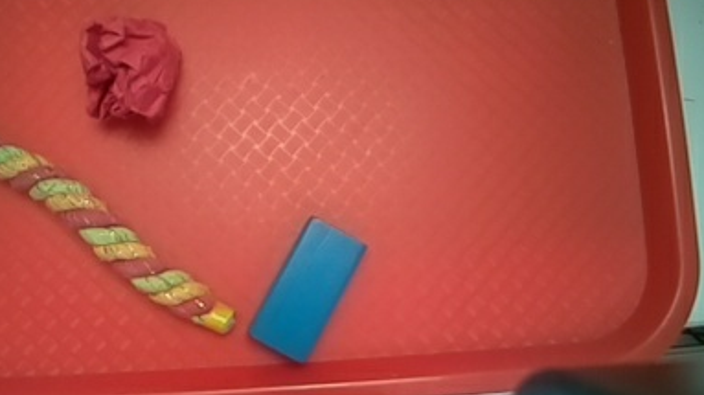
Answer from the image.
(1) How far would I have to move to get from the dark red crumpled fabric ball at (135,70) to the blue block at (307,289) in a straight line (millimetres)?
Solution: 118 mm.
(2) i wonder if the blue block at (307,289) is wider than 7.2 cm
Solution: No.
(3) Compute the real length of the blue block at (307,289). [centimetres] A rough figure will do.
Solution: 6 cm.
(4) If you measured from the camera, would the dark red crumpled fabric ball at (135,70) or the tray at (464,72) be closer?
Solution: The dark red crumpled fabric ball.
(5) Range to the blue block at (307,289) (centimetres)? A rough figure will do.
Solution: 27 cm.
